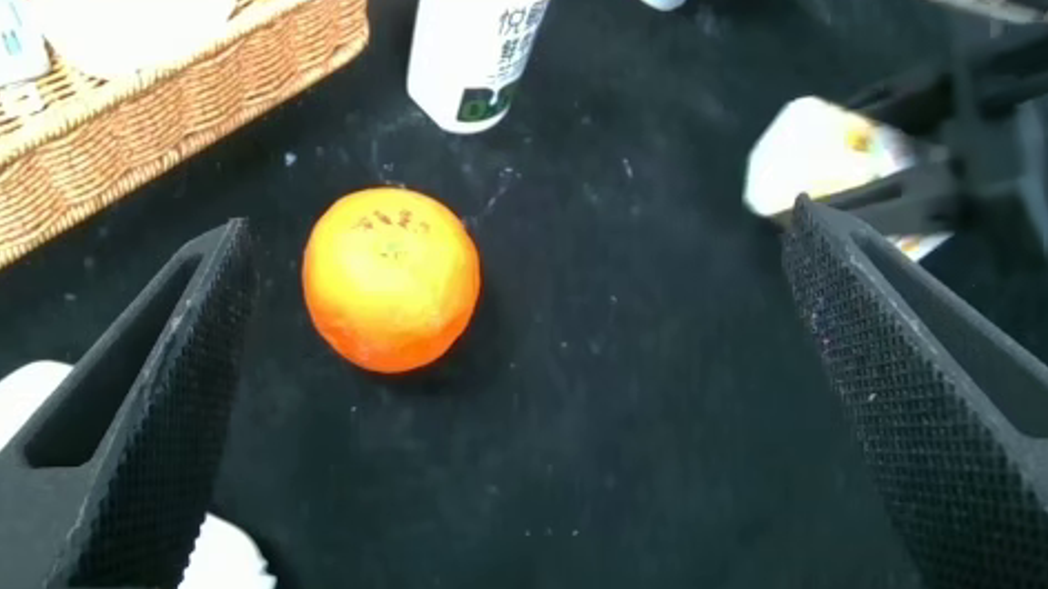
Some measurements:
the orange width, estimated: 0.069 m
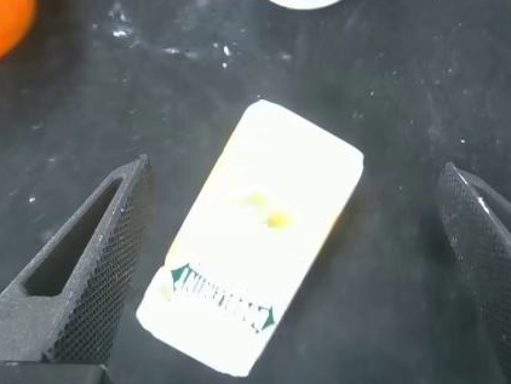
the small yellow-white juice carton width, estimated: 0.041 m
